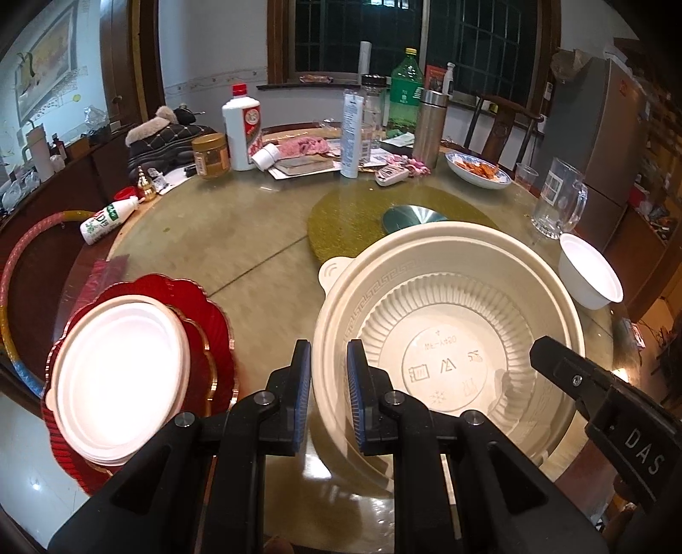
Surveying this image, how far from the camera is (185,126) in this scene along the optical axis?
0.531 metres

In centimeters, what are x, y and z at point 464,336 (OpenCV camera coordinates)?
(8.7, 3.6, 15.1)

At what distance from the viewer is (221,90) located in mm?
1304

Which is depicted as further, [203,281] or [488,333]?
[203,281]

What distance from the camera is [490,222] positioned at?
1.321ft

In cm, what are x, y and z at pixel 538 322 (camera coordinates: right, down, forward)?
(12.6, 2.6, 11.9)

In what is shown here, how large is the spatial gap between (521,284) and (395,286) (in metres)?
0.081

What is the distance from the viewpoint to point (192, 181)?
0.503m

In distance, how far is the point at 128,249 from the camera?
0.342 m

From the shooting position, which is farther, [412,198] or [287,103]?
[287,103]

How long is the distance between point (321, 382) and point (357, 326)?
4.7 centimetres

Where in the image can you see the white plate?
(119, 375)

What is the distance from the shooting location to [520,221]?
45.9cm

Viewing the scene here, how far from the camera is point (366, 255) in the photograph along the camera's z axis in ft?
0.452

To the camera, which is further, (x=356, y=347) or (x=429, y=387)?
(x=429, y=387)

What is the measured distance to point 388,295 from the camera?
0.154 meters

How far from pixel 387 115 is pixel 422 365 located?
0.846 metres

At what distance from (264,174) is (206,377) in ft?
1.526

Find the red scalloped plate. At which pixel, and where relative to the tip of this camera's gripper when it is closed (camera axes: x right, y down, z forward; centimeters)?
[213,341], offset (-8.6, 1.2, 5.0)

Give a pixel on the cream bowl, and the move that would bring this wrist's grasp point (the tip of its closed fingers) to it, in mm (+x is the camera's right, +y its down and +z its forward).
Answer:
[448, 341], offset (76, 4, 20)
